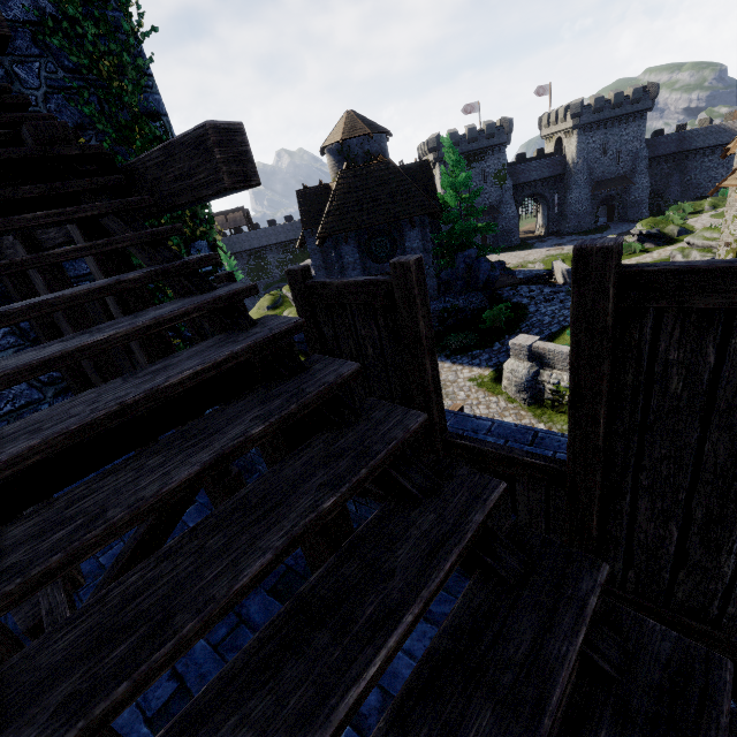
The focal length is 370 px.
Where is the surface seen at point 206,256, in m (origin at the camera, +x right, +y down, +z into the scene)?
(-0.91, -0.63, 2.07)

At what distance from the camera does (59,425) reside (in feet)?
4.06

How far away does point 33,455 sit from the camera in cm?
116

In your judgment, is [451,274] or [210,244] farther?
[451,274]

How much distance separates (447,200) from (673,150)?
180ft

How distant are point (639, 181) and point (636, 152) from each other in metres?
4.01

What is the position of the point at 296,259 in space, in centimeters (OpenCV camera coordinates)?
(-1202, -1817, 6153)

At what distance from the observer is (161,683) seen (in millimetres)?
2938

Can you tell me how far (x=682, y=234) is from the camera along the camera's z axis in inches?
1251

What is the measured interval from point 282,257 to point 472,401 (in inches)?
2021

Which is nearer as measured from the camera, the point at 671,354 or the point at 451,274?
the point at 671,354

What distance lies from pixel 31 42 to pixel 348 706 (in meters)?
9.49

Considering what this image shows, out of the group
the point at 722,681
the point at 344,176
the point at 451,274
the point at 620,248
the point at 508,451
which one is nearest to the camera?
the point at 722,681

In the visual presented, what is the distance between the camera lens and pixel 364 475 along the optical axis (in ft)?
4.19

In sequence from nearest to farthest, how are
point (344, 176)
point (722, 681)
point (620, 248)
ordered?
point (722, 681) → point (620, 248) → point (344, 176)

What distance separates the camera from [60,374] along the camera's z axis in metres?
6.81

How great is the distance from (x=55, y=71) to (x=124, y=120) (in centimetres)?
104

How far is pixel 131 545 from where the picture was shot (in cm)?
153

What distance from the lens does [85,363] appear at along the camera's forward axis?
5.12 metres

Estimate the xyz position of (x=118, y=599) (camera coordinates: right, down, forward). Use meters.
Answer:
(-0.69, 0.64, 1.01)

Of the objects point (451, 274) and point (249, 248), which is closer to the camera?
point (451, 274)

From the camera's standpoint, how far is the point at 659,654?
1126 mm

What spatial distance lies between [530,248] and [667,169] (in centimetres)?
2582
